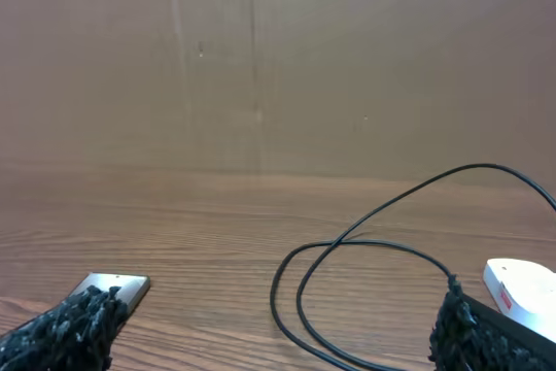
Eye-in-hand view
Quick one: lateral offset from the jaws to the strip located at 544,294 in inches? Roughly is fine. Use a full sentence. The left/right displacement of the strip located at 544,294 relative to the tool tip is 9 in right.
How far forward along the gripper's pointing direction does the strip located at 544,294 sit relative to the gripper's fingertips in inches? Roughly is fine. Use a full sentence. Measured along the approach axis, the fingertips are short of the strip located at 544,294 by 6 in.
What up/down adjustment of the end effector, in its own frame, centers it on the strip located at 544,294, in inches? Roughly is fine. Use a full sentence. The TCP, moving up or down in the gripper's frame to center on the strip located at 544,294, needs to go 5 in down.
